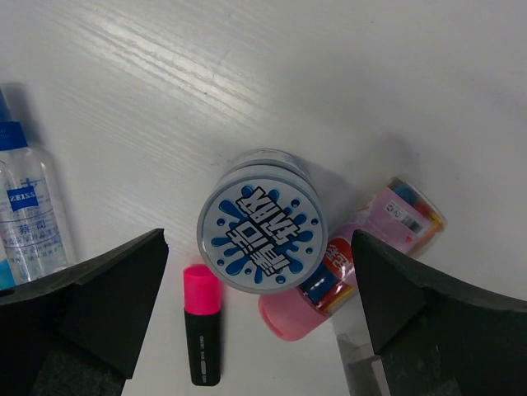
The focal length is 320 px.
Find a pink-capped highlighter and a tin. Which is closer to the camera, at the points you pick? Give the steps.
Pink-capped highlighter: pixel (202, 334), depth: about 23.9 cm
Tin: pixel (262, 221), depth: about 15.4 cm
Compare the depths: 15.4 < 23.9
Closer: tin
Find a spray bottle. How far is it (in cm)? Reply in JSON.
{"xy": [29, 223], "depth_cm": 20.2}
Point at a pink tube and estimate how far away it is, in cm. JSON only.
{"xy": [338, 257], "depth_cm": 19.8}
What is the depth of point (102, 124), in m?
0.21
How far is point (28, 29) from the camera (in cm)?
19.2
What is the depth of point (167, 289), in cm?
24.4
